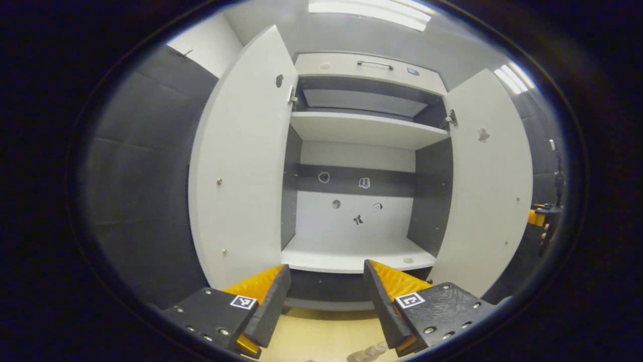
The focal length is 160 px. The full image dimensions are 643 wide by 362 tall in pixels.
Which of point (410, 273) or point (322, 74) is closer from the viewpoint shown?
point (322, 74)

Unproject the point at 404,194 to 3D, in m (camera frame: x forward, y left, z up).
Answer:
(0.626, -0.355, -0.053)

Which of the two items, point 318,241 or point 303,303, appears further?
point 318,241

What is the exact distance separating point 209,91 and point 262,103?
3.466 feet

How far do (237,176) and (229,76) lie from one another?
15.6cm

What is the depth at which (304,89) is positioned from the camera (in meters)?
0.489

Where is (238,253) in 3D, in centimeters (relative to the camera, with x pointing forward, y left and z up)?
(19.9, 12.6, -12.0)

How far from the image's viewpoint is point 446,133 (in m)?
0.365

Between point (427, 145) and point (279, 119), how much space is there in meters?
0.551

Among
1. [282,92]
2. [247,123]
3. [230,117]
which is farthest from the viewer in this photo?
[282,92]

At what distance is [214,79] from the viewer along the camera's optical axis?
75.7 centimetres

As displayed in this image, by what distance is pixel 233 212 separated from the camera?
19.5cm

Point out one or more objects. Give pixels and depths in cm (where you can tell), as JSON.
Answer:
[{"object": "clear plastic bottle", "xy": [369, 352]}, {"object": "pale wooden tabletop", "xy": [321, 332]}, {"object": "white two-door cabinet", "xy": [361, 125], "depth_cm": 44.5}]

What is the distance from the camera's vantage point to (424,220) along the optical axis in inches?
19.73

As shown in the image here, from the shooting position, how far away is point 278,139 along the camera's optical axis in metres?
0.342

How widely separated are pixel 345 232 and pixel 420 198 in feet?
1.159

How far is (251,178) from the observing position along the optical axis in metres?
0.243

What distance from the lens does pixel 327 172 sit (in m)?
0.651
